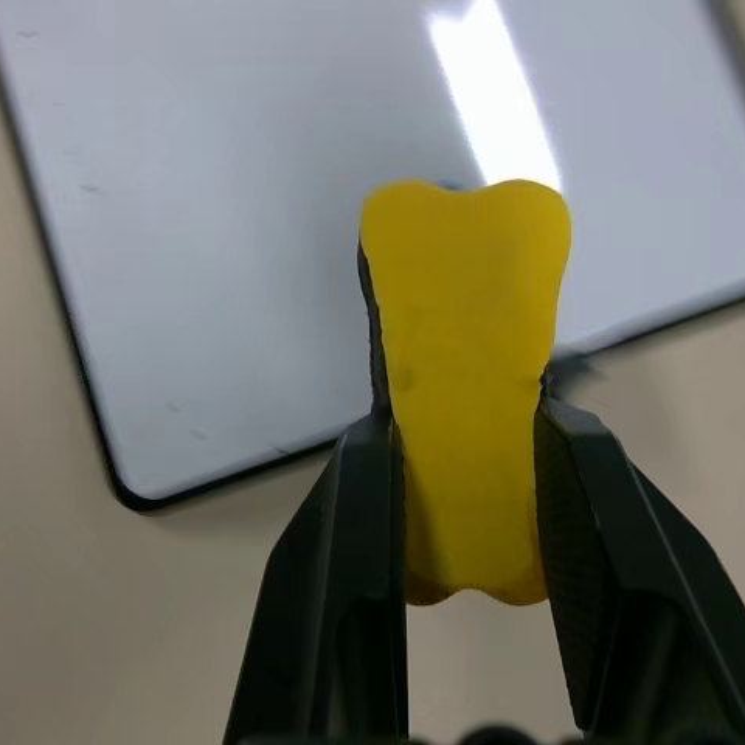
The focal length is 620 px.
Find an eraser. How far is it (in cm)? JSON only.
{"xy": [464, 388], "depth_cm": 9.1}
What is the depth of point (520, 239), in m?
0.095
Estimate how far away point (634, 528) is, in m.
0.067
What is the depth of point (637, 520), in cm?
6.8
